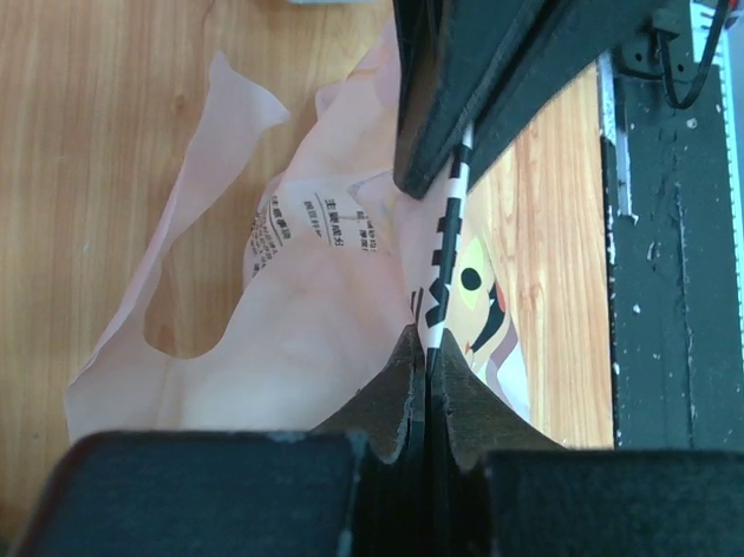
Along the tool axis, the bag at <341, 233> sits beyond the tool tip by 55 mm.
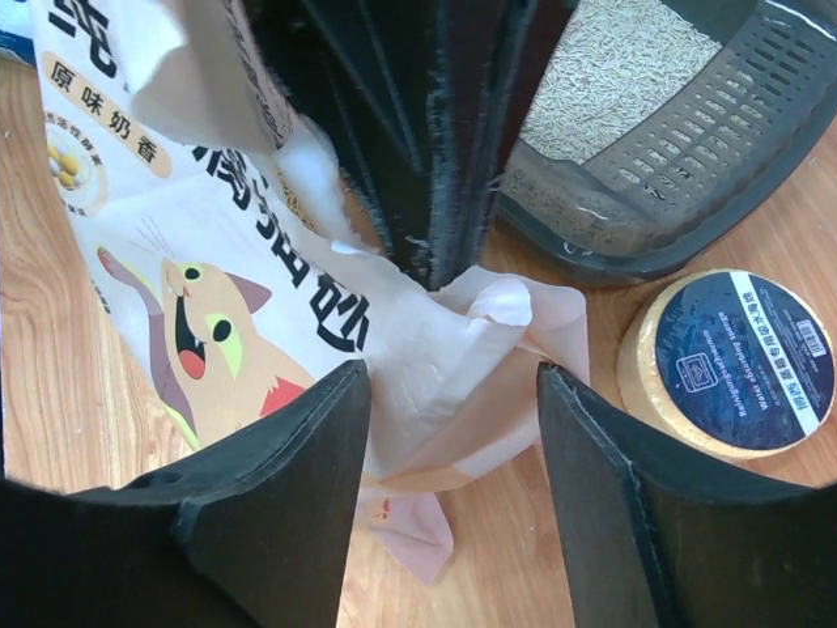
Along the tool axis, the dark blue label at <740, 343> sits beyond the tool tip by 93 mm.
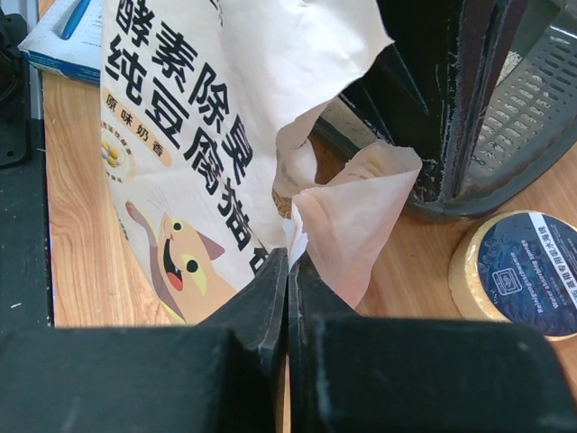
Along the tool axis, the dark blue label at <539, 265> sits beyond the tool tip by 77 mm.
